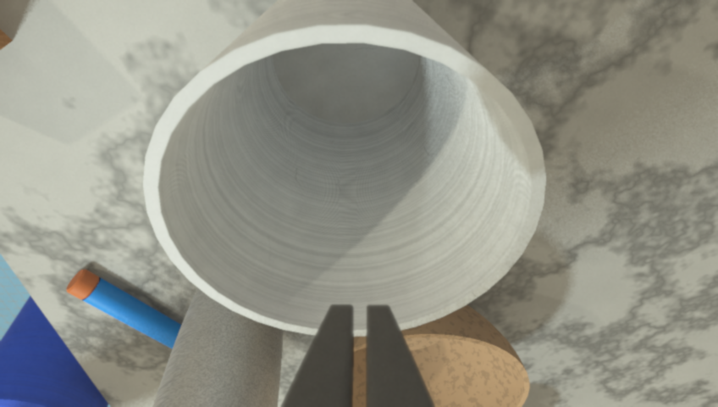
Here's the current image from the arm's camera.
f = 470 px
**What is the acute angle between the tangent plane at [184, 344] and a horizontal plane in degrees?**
88°

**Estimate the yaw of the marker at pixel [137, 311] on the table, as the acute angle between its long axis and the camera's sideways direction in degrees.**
52°

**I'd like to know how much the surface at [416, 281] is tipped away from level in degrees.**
82°

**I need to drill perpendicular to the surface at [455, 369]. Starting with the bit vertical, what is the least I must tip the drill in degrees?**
57°

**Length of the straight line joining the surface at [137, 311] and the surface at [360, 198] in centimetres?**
16.7 centimetres

